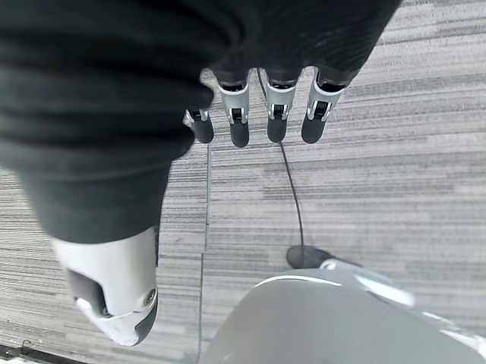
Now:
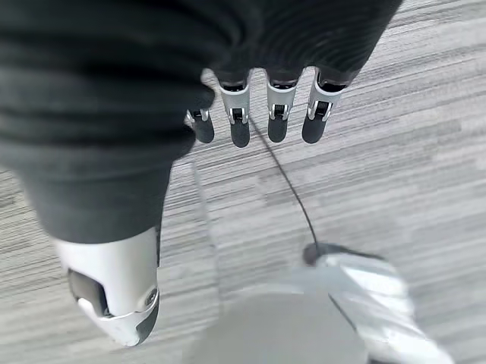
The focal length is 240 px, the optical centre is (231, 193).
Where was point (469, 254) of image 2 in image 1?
[470, 303]
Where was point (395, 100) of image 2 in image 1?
[429, 118]
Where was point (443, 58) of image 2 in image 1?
out of view
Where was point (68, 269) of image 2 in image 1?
on the gripper
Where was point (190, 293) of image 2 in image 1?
[178, 259]
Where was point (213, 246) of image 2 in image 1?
[207, 224]
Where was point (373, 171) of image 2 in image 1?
[382, 189]
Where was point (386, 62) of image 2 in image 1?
[431, 75]
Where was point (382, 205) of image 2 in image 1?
[382, 226]
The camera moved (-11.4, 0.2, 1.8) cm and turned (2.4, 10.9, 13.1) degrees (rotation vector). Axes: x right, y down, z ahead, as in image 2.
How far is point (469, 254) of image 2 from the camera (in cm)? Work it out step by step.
Match in image 1: (470, 303)
Lens distortion: small
Corrected for the turn = (470, 303) rotated by (-2.4, -10.9, -13.1) degrees = (411, 253)
Disparity in x = 411 − 469 = -58 px
Pixels from centre = 411 − 231 = 180 px
Depth = (focal length × move right − pixels from centre × move ahead) ÷ disparity = (240 × (-11.4) − 180 × 1.8) ÷ (-58) = (-2736 − 324) ÷ (-58) = -3060 ÷ (-58) = 52.8 cm
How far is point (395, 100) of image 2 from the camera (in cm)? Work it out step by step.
Match in image 1: (429, 118)
Lens distortion: small
Corrected for the turn = (429, 118) rotated by (-2.4, -10.9, -13.1) degrees = (343, 104)
Disparity in x = 343 − 395 = -52 px
Pixels from centre = 343 − 231 = 112 px
Depth = (focal length × move right − pixels from centre × move ahead) ÷ disparity = (240 × (-11.4) − 112 × 1.8) ÷ (-52) = (-2736 − 201.6) ÷ (-52) = -2937.6 ÷ (-52) = 56.5 cm
